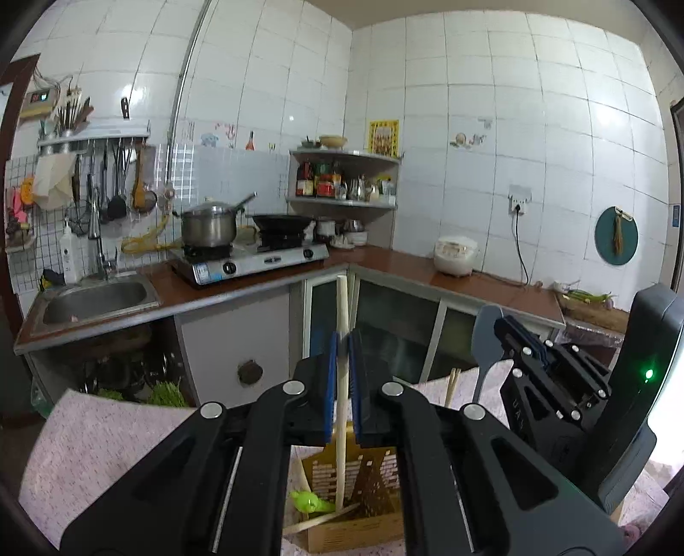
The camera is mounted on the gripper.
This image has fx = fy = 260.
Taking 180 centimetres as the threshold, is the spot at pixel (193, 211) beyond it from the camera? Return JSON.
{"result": false}
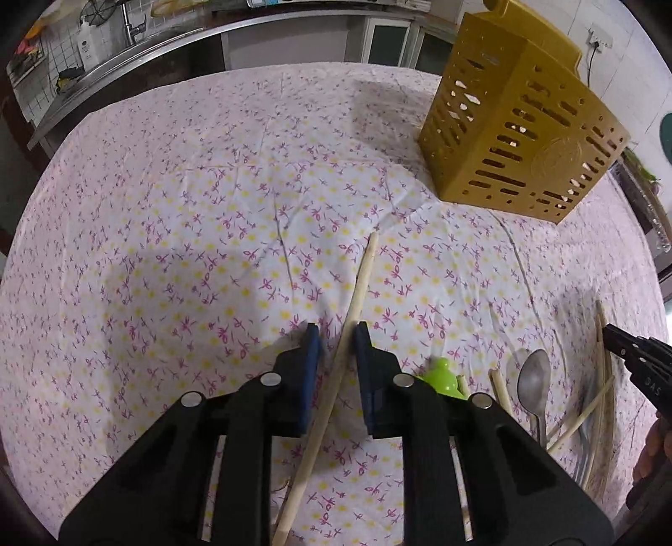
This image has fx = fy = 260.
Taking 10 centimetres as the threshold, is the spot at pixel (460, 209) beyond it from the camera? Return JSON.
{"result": true}
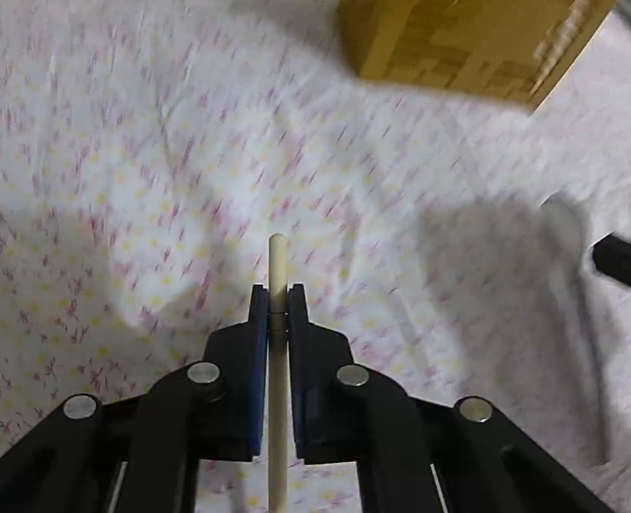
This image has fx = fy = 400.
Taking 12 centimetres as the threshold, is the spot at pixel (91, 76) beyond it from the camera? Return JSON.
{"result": true}
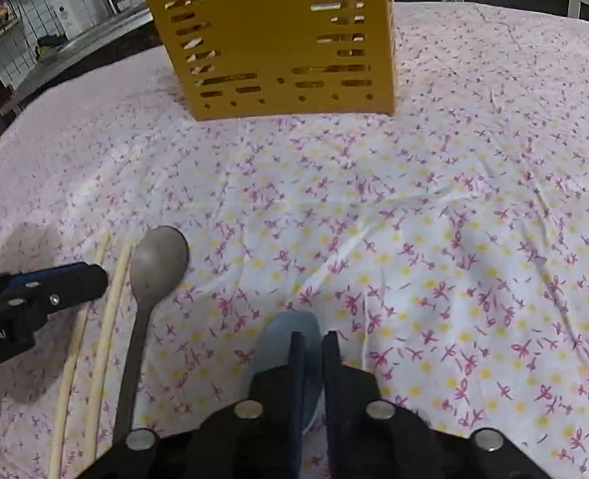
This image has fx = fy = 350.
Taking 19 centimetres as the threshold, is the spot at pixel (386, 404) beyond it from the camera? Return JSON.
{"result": false}
